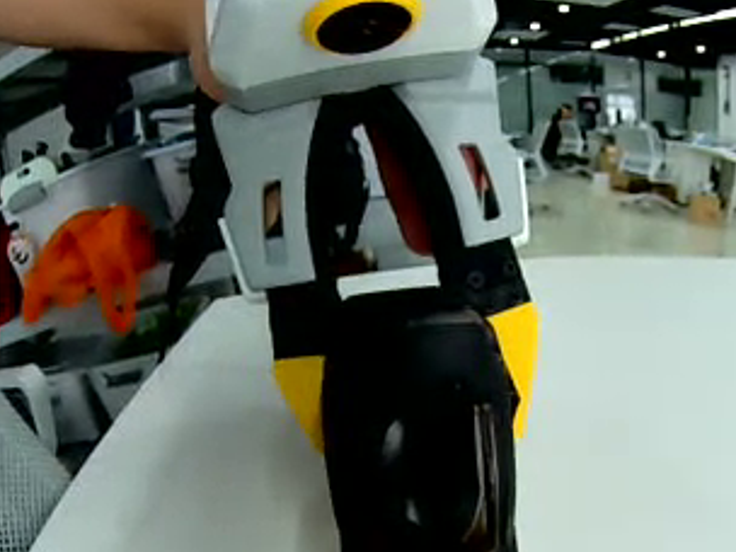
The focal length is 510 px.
Prompt: the depth at the case at pixel (424,466)? (in cm)
Response: 11.2

Prompt: the depth at pixel (698,504)? (in cm)
Response: 15.2

Prompt: the depth at pixel (630,432)? (in cm)
Response: 20.4

Prompt: the depth at pixel (734,221)? (in cm)
Response: 337.8

Prompt: the depth at pixel (161,449)? (in cm)
Response: 25.2

